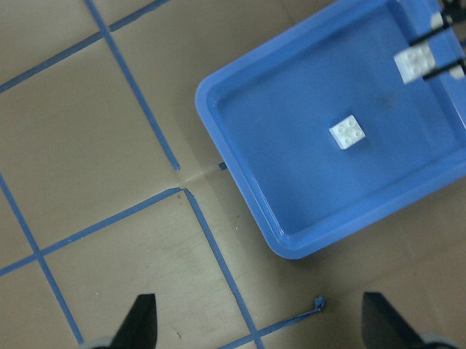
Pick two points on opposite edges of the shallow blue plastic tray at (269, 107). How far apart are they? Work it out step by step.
Real size ≈ 27.1 cm
Edge pixels: (300, 24), (397, 209)
Size in the image = √((397 - 300)² + (209 - 24)²) = 209 px
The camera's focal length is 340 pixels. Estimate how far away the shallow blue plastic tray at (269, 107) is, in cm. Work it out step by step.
Distance = focal length × real size / size in the image = 340 × 27.1 / 209 = 44.1 cm
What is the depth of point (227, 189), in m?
0.480
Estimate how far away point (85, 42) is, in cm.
47.8
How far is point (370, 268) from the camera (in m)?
0.476
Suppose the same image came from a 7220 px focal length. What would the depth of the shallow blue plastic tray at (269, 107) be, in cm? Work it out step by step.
Distance = focal length × real size / size in the image = 7220 × 27.1 / 209 = 936.2 cm
